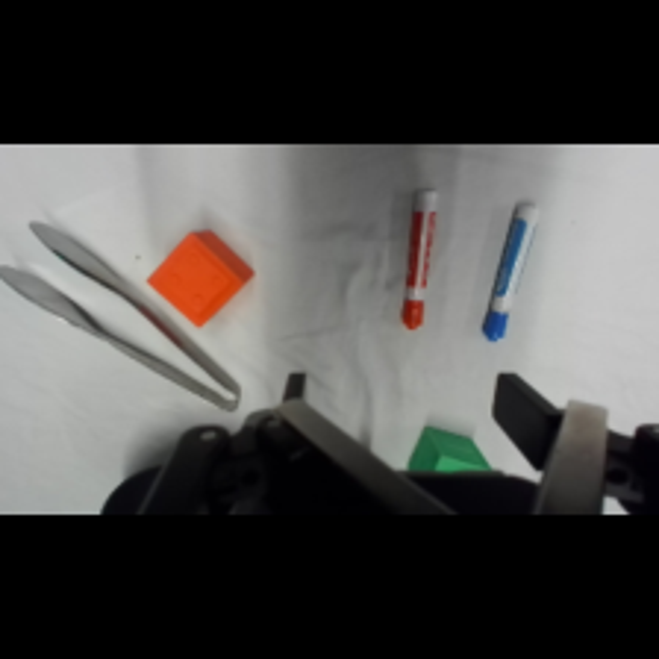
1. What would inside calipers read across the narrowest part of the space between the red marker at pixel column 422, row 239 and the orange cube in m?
About 0.145 m
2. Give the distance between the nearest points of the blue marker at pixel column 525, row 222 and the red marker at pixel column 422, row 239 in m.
About 0.062 m
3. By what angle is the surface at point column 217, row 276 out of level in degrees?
About 2°
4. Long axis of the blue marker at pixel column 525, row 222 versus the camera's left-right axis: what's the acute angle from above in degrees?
About 81°
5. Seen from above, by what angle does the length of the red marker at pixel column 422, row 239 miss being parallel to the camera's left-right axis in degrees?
About 88°
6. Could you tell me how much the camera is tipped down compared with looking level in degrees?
About 73°
